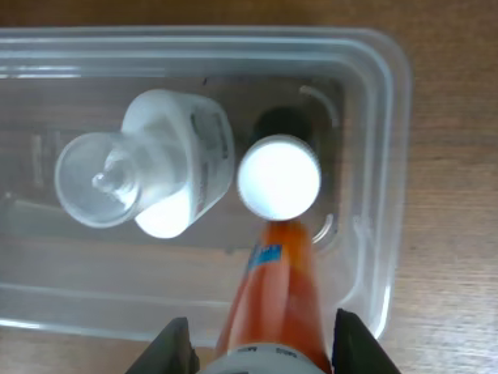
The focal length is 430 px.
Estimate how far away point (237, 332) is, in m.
0.087
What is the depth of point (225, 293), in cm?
29.0
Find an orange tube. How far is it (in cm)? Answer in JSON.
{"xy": [276, 313], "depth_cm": 9.1}
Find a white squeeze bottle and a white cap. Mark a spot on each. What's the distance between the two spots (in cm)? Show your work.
White squeeze bottle: pixel (148, 173), depth ≈ 14.8 cm
White cap: pixel (279, 174), depth ≈ 15.5 cm
Gap across the image ≈ 4.6 cm
Depth gap = 15.5 − 14.8 = 0.7 cm
Straight-line distance = √(gap across the image² + depth gap²) = √(4.6² + 0.7²) = 4.7 cm
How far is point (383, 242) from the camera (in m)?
0.269
